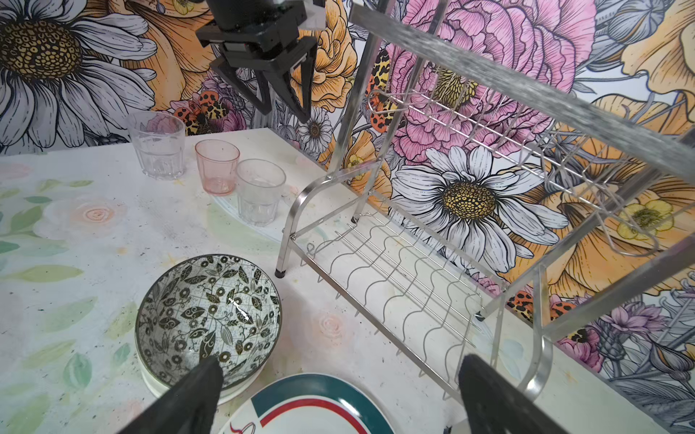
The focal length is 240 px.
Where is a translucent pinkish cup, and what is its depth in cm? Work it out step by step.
Position in the image: (211, 165)
Edges: (217, 140), (217, 195)
Apparent size = 195 - 140 = 55 px
Actual size ≈ 10.0 cm
Distance from the camera = focal length * actual size / apparent size = 240 * 10.0 / 55 = 43.6 cm
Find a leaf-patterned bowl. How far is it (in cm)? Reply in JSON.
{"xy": [211, 311], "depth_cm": 26.3}
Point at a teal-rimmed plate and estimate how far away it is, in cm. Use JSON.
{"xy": [307, 403], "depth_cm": 26.4}
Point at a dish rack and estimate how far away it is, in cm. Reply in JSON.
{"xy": [416, 296], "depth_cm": 46.0}
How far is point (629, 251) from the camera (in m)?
0.41
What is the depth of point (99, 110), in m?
0.49
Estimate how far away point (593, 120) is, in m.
0.14
